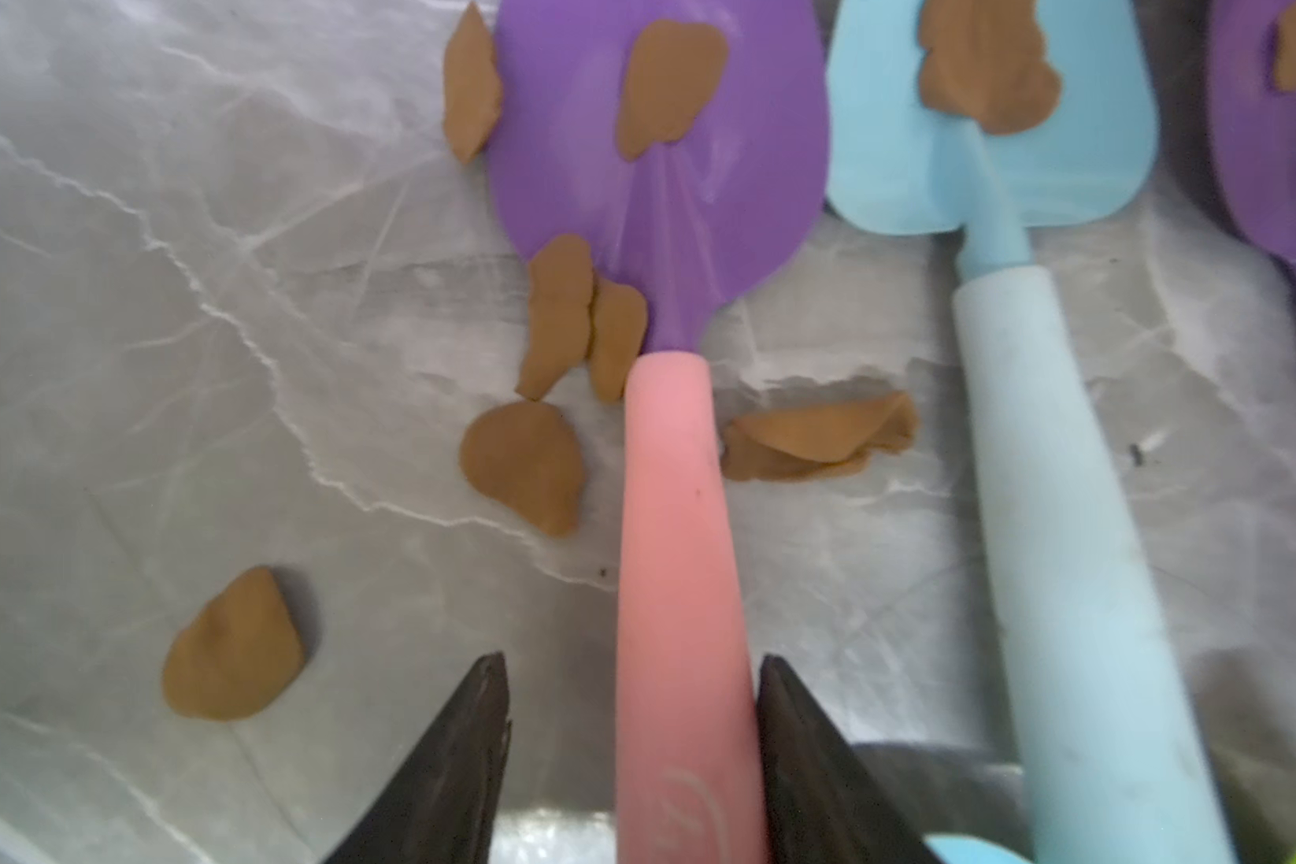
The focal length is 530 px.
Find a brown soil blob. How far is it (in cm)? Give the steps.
Location: (990, 76)
Opposite edges: (927, 50), (1046, 50)
Span in the image = 1046 - 927 = 119 px
Real span ~ 2.6 cm
Depth = focal length * real span / span in the image = 530 * 2.6 / 119 = 11.6 cm
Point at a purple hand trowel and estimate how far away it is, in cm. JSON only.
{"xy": [690, 221], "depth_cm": 11.4}
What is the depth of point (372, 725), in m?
0.108
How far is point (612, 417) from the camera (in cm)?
11.4
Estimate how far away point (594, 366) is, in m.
0.113
